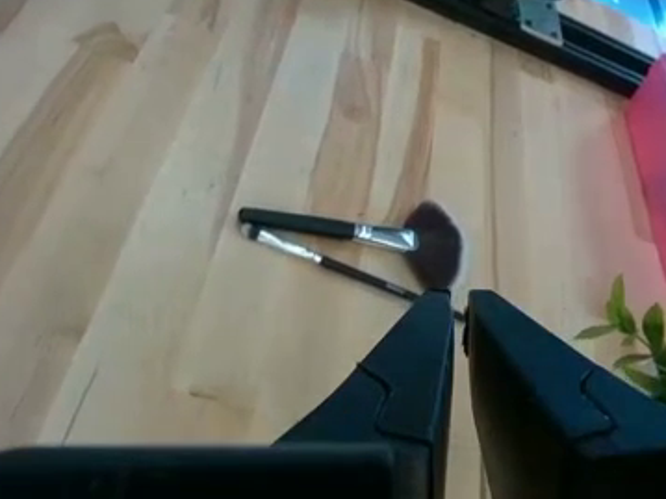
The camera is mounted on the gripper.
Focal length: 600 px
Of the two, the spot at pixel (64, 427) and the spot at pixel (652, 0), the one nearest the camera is the spot at pixel (64, 427).
